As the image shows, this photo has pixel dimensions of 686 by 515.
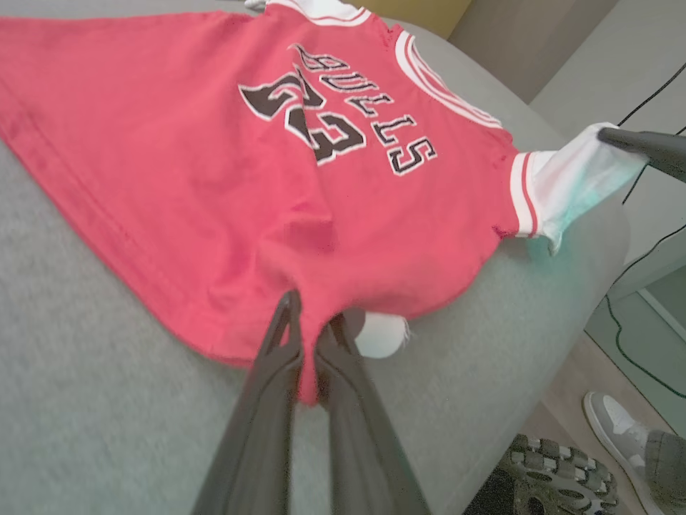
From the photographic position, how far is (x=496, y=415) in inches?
8.70

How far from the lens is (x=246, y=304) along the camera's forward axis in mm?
157

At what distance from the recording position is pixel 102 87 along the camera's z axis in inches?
8.10

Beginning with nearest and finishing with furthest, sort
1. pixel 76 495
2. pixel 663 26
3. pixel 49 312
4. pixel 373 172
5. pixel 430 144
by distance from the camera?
pixel 76 495 → pixel 49 312 → pixel 373 172 → pixel 430 144 → pixel 663 26

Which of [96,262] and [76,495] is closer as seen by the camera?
[76,495]

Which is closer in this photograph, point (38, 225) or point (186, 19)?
point (38, 225)

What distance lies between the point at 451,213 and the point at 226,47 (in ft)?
0.741

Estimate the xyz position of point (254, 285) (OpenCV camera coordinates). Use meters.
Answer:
(-0.042, 0.013, 0.164)

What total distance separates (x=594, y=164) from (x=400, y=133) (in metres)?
0.154

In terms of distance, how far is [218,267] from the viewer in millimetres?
166

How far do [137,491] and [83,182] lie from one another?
0.144 m

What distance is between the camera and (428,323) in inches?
9.26

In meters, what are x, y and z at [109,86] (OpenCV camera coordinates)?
(-0.147, -0.108, 0.208)

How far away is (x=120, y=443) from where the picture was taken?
0.125 metres

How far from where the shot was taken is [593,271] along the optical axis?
1.235ft

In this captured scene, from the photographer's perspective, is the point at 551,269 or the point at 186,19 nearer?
the point at 186,19

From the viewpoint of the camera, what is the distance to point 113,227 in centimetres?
15.7

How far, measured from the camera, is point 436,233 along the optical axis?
263 millimetres

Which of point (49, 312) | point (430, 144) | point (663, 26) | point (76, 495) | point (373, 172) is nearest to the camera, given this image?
point (76, 495)

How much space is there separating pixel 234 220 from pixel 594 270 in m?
0.372

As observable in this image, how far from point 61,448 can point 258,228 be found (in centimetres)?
13.0

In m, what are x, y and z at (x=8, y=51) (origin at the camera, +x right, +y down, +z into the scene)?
(-0.205, -0.128, 0.191)

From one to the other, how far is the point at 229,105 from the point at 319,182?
0.084 metres
